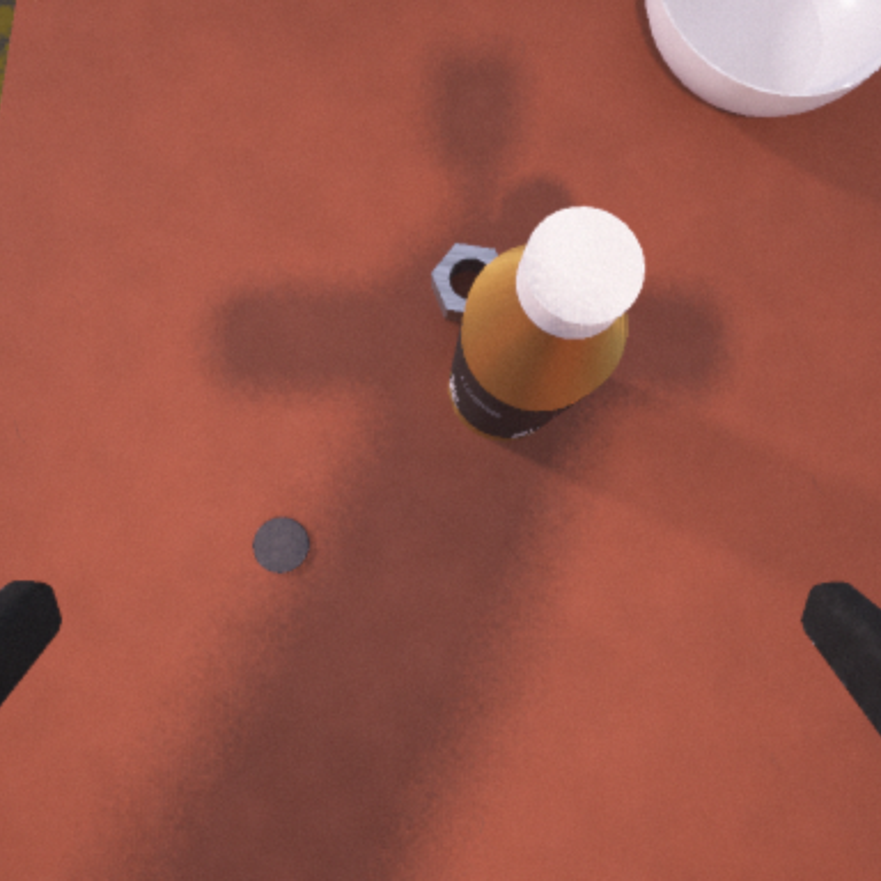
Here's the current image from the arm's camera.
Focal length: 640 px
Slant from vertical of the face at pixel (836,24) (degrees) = 44
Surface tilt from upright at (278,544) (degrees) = 90
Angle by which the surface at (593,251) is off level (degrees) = 0
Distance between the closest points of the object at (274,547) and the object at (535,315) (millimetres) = 88
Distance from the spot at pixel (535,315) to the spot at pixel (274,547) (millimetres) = 185
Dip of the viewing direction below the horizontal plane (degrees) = 83
